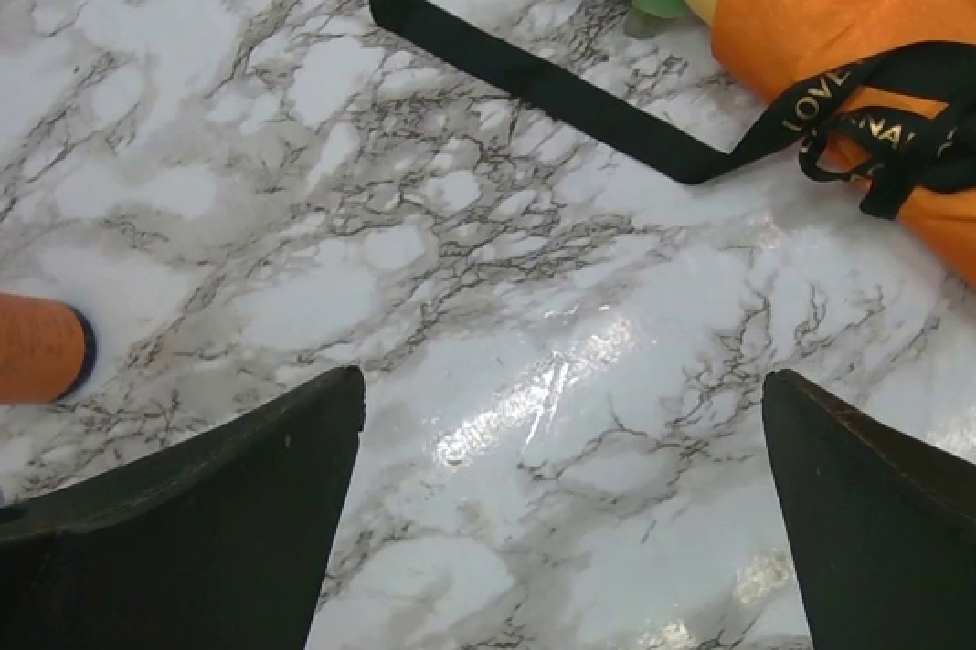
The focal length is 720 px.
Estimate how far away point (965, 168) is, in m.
0.296
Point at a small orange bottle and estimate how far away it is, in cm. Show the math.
Position in the image: (46, 338)
Opposite edges: (47, 300), (47, 400)
Size in the image = 400 − 300 = 100 px
True size ≈ 5.2 cm
Distance = focal length × true size / size in the image = 720 × 5.2 / 100 = 37.4 cm
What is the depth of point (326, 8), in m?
0.398
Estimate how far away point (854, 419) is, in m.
0.112
